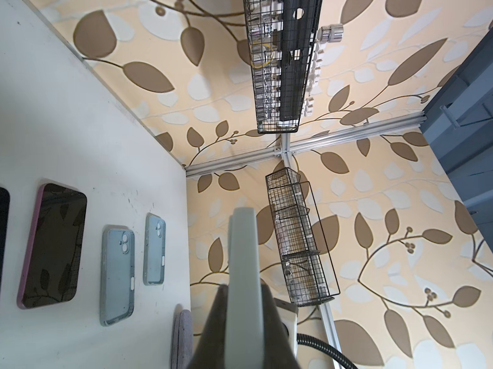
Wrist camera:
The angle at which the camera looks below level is 5°.
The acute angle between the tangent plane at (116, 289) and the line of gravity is 89°.
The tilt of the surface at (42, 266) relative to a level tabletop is 2°.
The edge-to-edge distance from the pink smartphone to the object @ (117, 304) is 56 millimeters.
